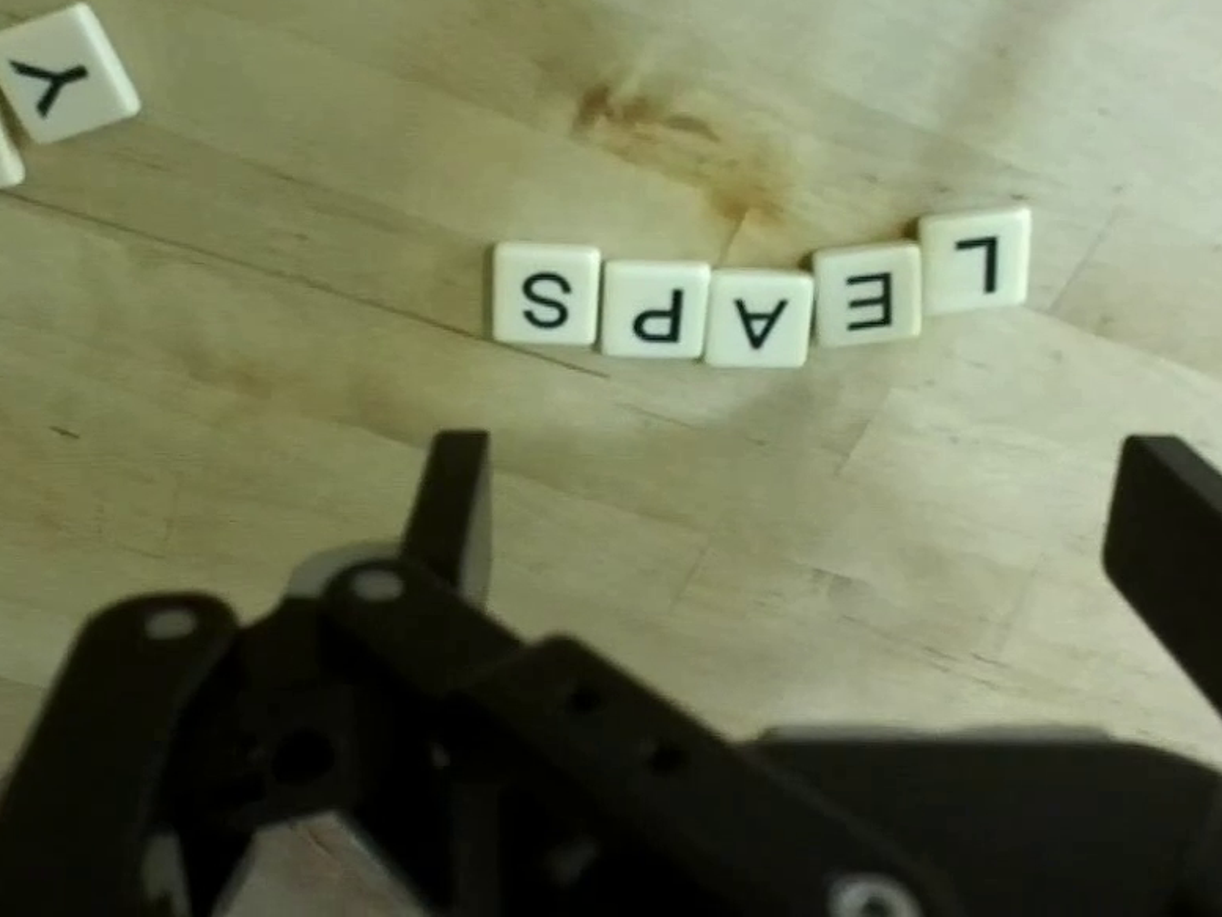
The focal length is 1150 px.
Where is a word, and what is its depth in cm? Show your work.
Location: (664, 309)
Edge pixels: (493, 316), (1028, 278)
Span in the image = √((1028 − 493)² + (316 − 278)²) = 536 px
Physical span ≈ 9.6 cm
Depth = focal length × physical span / span in the image = 1150 × 9.6 / 536 = 20.6 cm
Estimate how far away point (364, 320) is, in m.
0.21
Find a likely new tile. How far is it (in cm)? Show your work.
Location: (55, 65)
Edge pixels: (9, 101), (114, 49)
Span in the image = √((114 − 9)² + (101 − 49)²) = 117 px
Physical span ≈ 2.0 cm
Depth = focal length × physical span / span in the image = 1150 × 2.0 / 117 = 19.7 cm
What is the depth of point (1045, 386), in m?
0.22
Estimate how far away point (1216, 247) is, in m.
0.20
